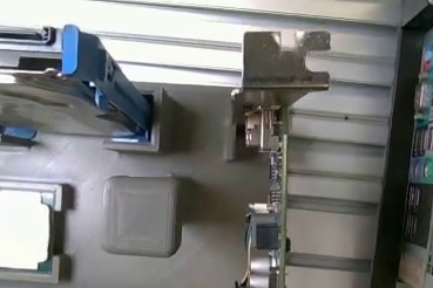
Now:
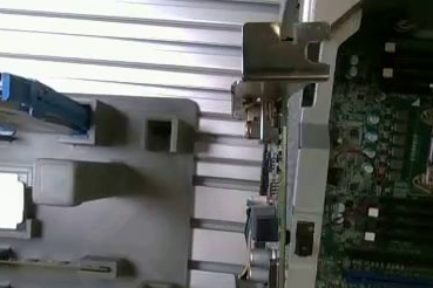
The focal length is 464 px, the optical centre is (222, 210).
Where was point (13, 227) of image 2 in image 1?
[33, 267]
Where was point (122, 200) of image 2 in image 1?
[188, 229]
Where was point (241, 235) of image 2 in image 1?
[345, 275]
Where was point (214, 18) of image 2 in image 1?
out of view
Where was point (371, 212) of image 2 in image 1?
out of view
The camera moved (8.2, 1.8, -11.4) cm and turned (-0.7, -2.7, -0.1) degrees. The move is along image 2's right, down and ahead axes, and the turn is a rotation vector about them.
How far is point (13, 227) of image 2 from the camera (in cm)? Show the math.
Same point in image 1: (33, 267)
Lens distortion: small
Without the rotation = (33, 267) rotated by (0.7, 2.7, 0.1) degrees = (58, 260)
Disparity in x = 58 - 13 = 45 px
Pixels from centre = 58 - 222 = -164 px
Depth = (focal length * move right - pixels from centre * move ahead) / disparity = (464 * 8.2 - (-164) * (-11.4)) / 45 = (3804.8 - 1869.6) / 45 = 1935.2 / 45 = 43.0 cm
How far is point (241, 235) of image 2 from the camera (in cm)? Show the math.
Same point in image 1: (345, 275)
Lens distortion: small
Without the rotation = (345, 275) rotated by (0.7, 2.7, 0.1) degrees = (368, 270)
Disparity in x = 368 - 241 = 127 px
Pixels from centre = 368 - 222 = 146 px
Depth = (focal length * move right - pixels from centre * move ahead) / disparity = (464 * 8.2 - 146 * (-11.4)) / 127 = (3804.8 - (-1664.4)) / 127 = 5469.2 / 127 = 43.1 cm
